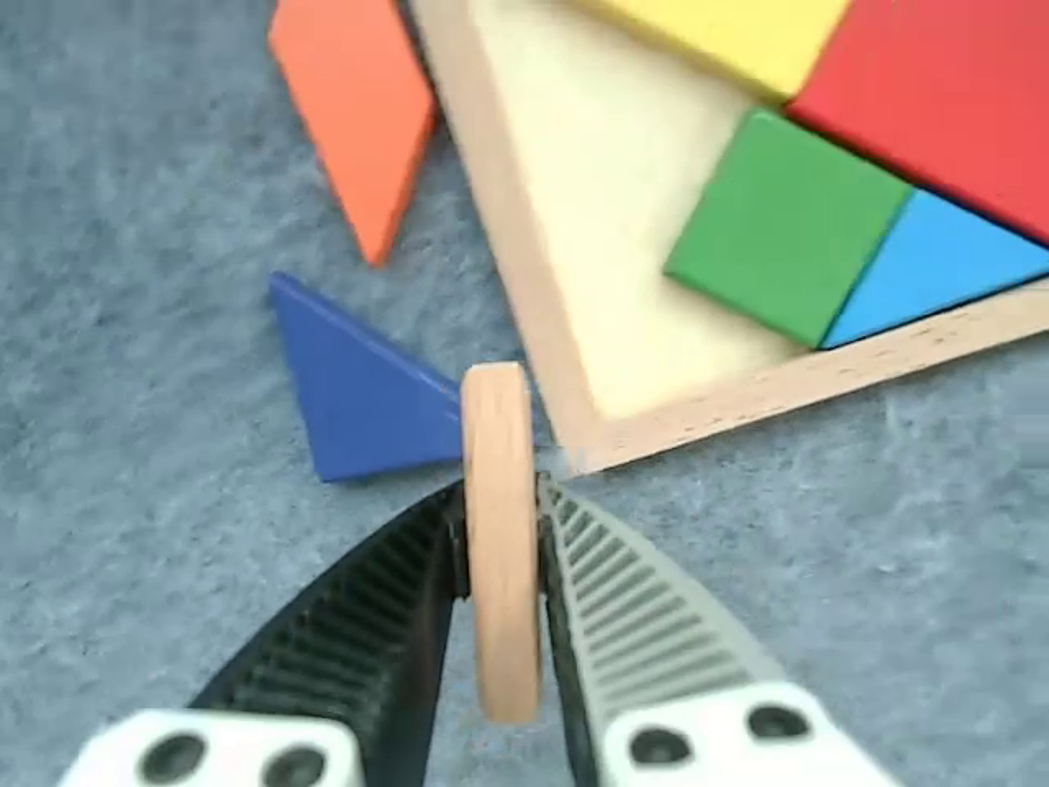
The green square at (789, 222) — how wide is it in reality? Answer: Somewhere near 3.4 cm.
